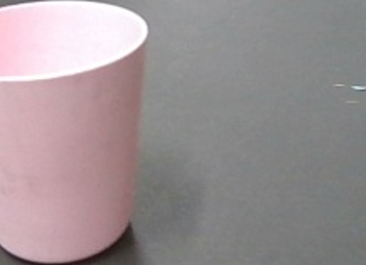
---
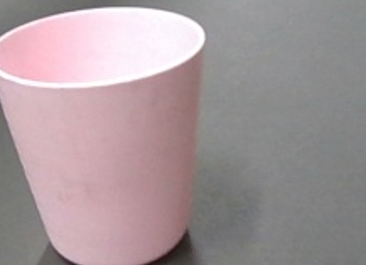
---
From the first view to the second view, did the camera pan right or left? Left
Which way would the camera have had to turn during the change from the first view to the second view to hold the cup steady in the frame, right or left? Right
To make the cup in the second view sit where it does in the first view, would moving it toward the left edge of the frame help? Yes
